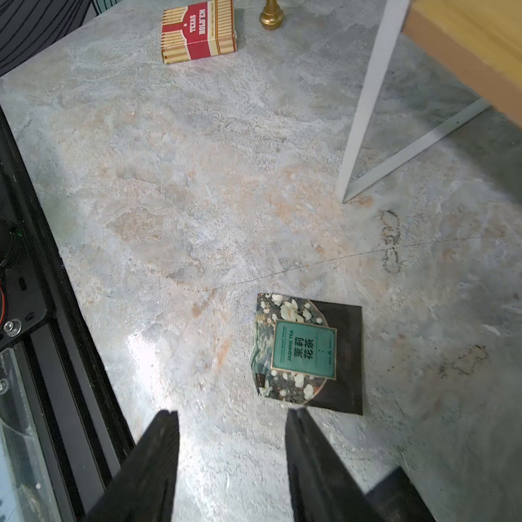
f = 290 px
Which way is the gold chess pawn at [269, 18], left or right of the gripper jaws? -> right
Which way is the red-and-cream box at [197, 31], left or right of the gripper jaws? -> left
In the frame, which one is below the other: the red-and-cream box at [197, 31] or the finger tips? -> the finger tips
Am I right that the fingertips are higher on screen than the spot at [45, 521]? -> yes
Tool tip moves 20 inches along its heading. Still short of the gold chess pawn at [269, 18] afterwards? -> no
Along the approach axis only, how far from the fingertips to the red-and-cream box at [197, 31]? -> ~355 millimetres
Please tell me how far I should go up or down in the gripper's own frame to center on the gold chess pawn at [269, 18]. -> up 168 millimetres
